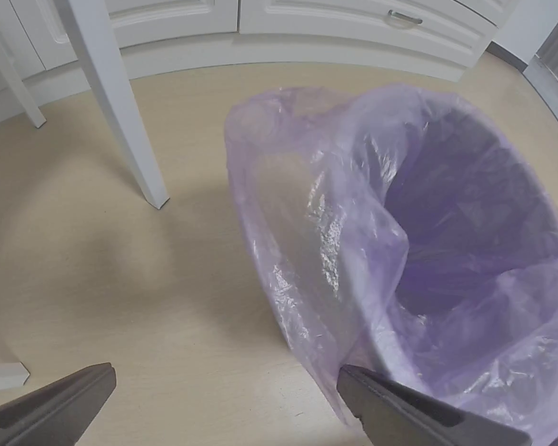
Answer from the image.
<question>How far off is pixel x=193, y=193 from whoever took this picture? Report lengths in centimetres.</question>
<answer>about 35.6 centimetres</answer>
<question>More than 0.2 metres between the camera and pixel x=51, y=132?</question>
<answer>yep</answer>
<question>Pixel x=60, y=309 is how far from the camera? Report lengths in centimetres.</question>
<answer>about 23.7 centimetres</answer>
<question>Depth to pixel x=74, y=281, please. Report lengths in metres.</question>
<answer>about 0.259 metres</answer>
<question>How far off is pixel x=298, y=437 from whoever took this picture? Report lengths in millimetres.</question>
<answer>about 241 millimetres</answer>
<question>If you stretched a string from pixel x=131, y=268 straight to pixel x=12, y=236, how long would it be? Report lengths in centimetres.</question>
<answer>about 23.9 centimetres</answer>
